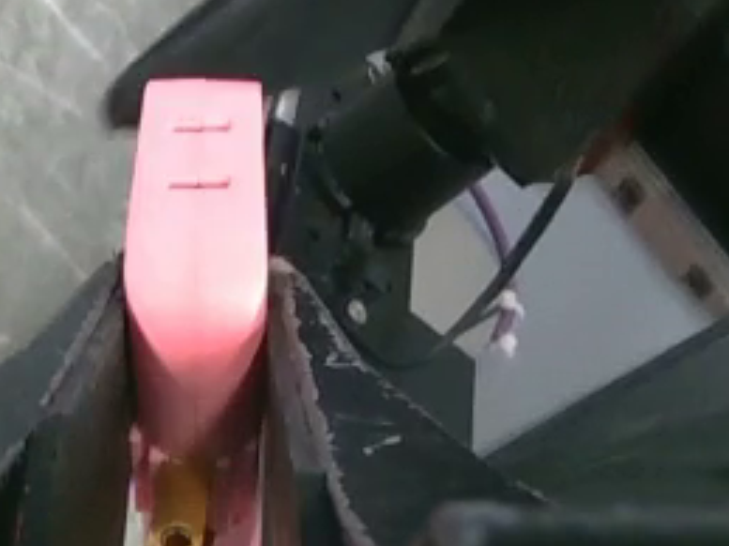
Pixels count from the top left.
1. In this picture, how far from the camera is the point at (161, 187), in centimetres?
13.4 cm
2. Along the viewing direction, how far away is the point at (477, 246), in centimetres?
56.5 cm
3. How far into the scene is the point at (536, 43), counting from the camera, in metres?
0.202 m
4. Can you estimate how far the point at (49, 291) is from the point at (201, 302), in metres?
0.257 m
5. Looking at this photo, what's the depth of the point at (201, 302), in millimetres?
121 mm
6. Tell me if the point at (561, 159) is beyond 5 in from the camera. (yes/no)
yes
